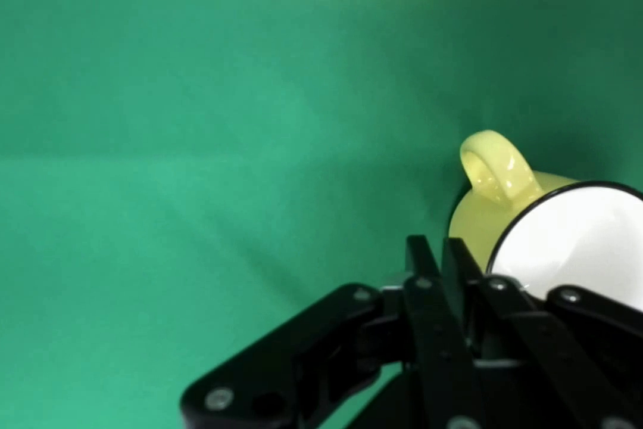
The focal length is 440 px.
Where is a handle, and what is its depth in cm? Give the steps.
Location: (498, 171)
Edge pixels: (473, 135), (521, 207)
Apparent size = √((521 - 473)² + (207 - 135)²) = 87 px
Actual size ≈ 4.4 cm
Distance from the camera = focal length · actual size / apparent size = 440 · 4.4 / 87 = 22.3 cm
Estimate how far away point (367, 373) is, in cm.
12.2
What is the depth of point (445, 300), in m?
0.118
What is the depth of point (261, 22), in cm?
24.7
